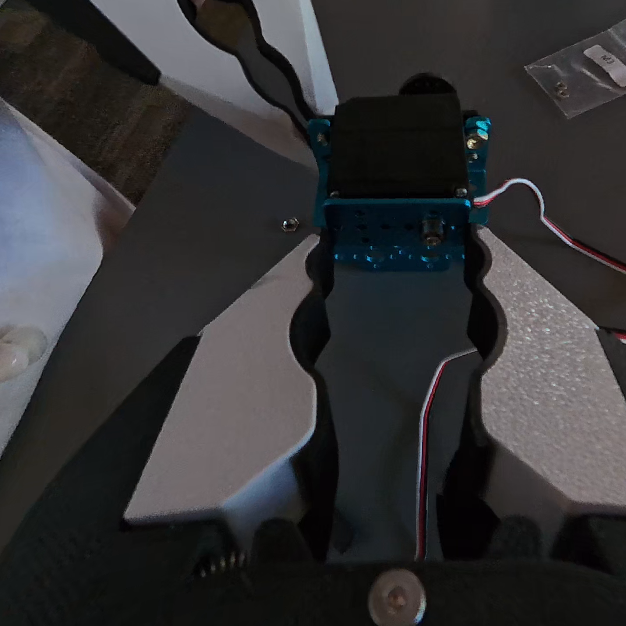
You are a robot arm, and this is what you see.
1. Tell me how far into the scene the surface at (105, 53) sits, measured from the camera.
The range from the camera to the surface at (105, 53) is 16.0 cm.
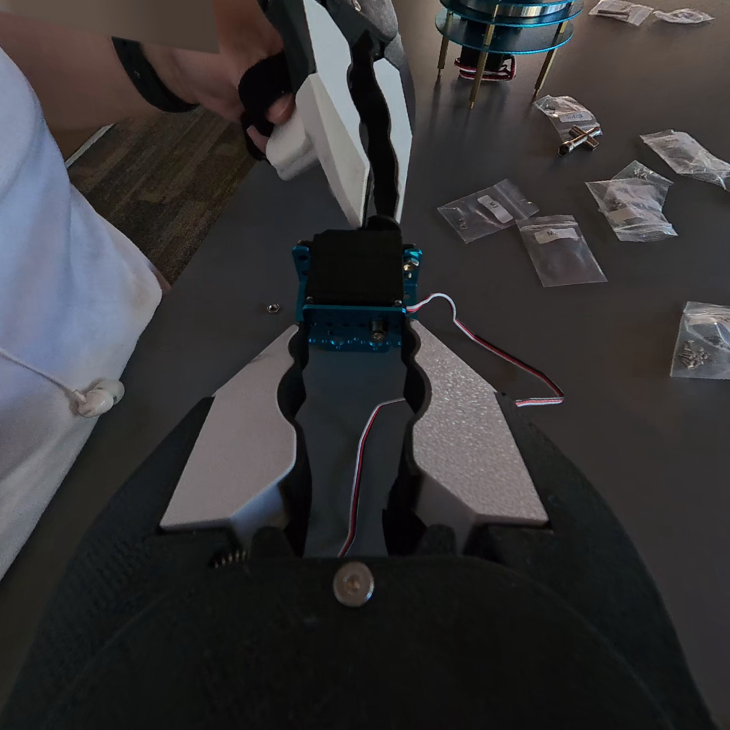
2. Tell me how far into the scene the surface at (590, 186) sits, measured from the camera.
The range from the camera to the surface at (590, 186) is 25.5 cm.
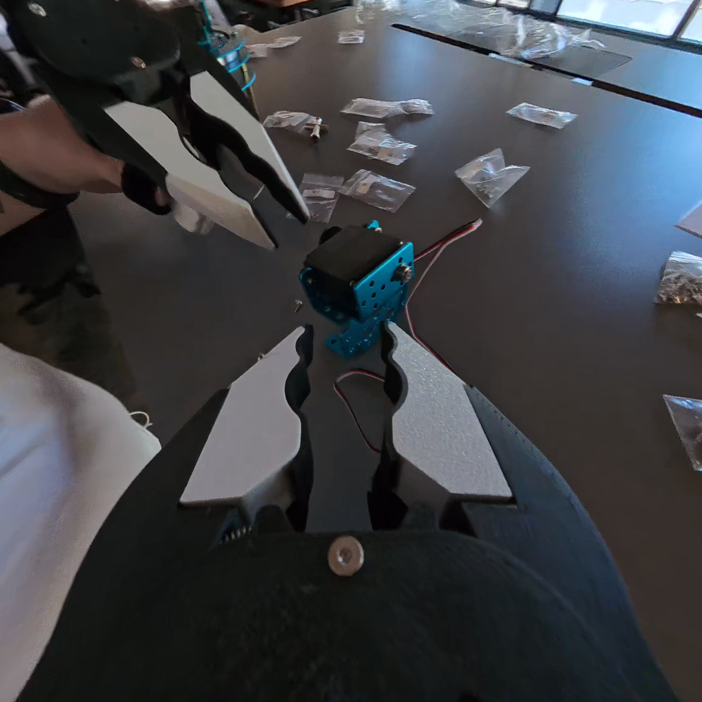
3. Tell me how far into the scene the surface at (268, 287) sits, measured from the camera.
The range from the camera to the surface at (268, 287) is 22.2 cm.
